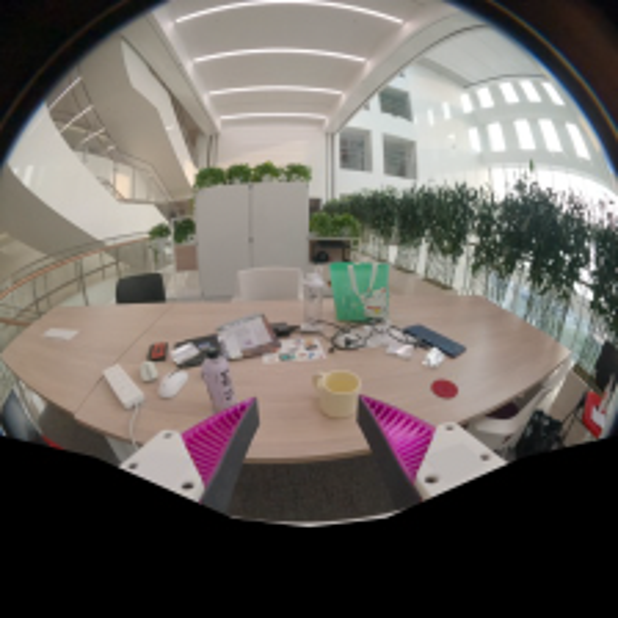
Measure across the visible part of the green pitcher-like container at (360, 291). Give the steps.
Real size ≈ 23.4 cm
Opposite edges: (335, 292), (387, 292)
Size in the image = 387 − 335 = 52 px
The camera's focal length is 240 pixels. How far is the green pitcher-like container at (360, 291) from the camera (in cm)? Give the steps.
Distance = focal length × real size / size in the image = 240 × 23.4 / 52 = 108.0 cm
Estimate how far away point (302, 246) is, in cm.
333.7
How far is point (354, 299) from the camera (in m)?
1.06
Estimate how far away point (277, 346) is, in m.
0.84
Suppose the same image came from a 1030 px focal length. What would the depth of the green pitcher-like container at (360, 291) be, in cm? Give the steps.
Distance = focal length × real size / size in the image = 1030 × 23.4 / 52 = 463.5 cm
